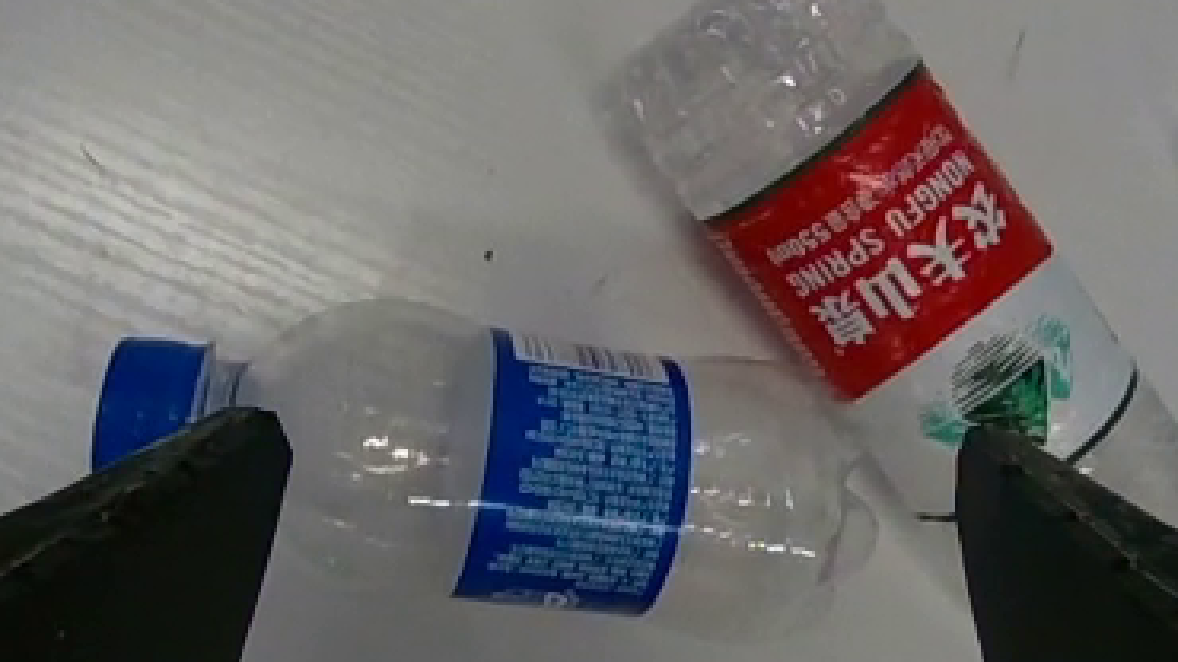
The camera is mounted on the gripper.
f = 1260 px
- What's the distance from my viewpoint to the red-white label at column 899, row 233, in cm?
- About 25.9 cm
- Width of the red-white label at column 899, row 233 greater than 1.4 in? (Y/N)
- Y
